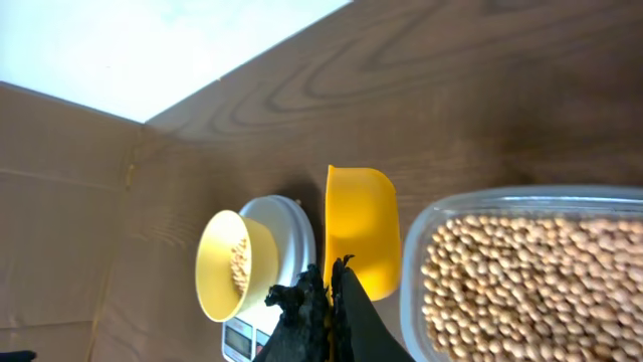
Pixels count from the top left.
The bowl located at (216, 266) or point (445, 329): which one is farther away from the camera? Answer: bowl located at (216, 266)
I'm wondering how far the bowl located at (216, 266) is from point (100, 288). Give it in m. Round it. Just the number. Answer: 0.77
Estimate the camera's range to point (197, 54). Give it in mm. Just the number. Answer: 601
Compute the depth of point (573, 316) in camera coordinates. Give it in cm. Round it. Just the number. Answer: 18
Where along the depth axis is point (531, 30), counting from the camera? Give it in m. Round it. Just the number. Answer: 0.26
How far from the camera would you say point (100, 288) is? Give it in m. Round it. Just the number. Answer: 0.95
